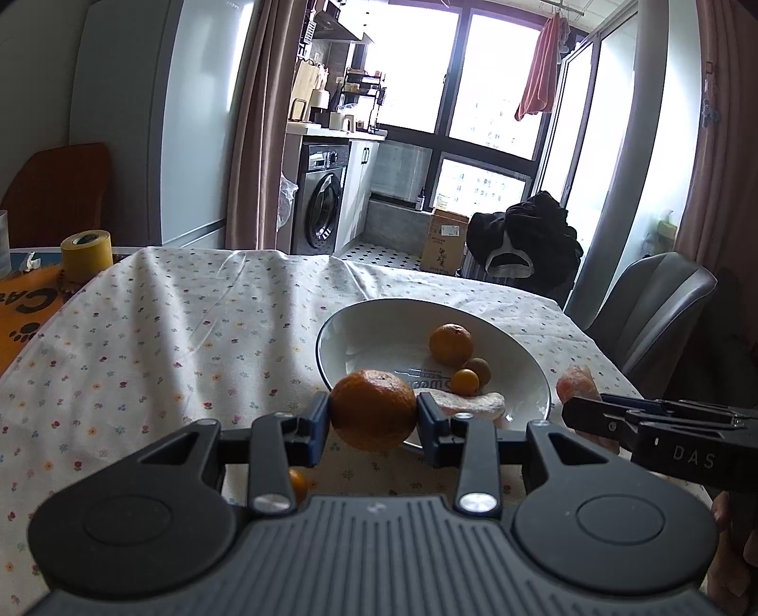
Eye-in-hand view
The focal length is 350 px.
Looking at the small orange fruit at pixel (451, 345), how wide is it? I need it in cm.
4.3cm
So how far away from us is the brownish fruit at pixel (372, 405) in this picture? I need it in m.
0.128m
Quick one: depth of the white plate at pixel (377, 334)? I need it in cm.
34.8cm
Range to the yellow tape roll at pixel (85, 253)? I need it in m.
0.345m
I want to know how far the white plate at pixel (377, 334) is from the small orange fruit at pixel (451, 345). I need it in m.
0.073m
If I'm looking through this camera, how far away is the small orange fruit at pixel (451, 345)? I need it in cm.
33.4cm
